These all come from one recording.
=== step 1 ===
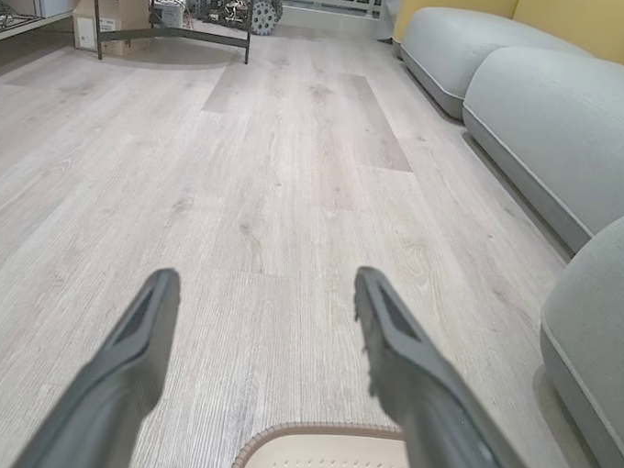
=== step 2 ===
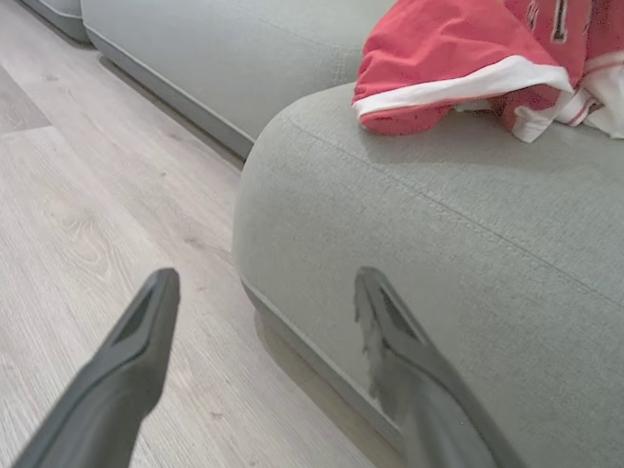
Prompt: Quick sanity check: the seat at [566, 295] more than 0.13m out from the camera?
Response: Yes.

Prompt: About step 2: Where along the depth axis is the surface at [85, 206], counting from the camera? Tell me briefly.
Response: Roughly 0.87m.

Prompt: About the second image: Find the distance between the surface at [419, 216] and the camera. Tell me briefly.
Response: Depth: 0.39m.

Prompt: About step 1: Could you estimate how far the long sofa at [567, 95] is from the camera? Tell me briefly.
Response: It's about 1.24m away.

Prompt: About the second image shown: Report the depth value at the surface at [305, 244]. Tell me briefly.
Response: Approximately 0.49m.

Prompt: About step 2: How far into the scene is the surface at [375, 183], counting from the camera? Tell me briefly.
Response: About 0.42m.

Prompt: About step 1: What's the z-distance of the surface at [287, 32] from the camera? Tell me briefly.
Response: About 3.37m.

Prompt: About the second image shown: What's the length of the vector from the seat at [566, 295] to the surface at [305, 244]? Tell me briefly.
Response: Just about 0.25m.

